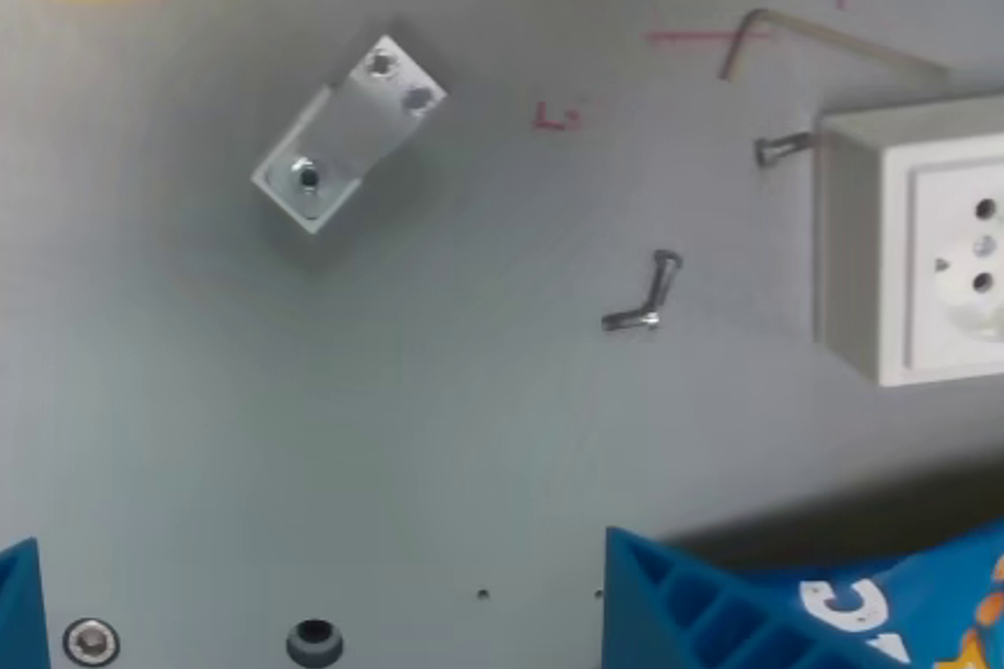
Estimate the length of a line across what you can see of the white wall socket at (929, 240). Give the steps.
Real size ≈ 7.4 cm
Edge pixels: (929, 103), (929, 383)
Size in pixels = 383 - 103 = 280 px
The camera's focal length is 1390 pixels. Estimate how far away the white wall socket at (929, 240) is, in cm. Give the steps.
Distance from the camera = focal length * real size / size in pixels = 1390 * 7.4 / 280 = 36.7 cm
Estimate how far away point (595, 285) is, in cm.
39.5
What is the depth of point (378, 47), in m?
0.343
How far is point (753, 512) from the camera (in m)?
0.421
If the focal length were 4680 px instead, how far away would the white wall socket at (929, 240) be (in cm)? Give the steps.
Distance from the camera = focal length * real size / size in pixels = 4680 * 7.4 / 280 = 123.7 cm
